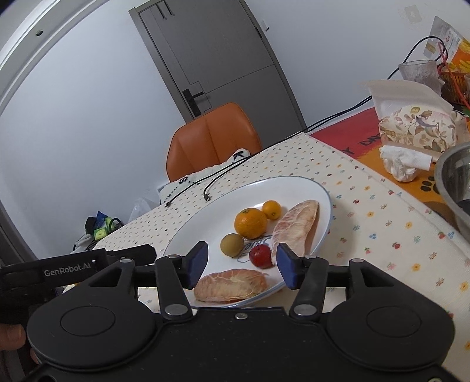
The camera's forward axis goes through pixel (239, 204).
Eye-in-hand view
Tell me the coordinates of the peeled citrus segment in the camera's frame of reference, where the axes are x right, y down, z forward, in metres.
-0.008, 0.078, 0.178
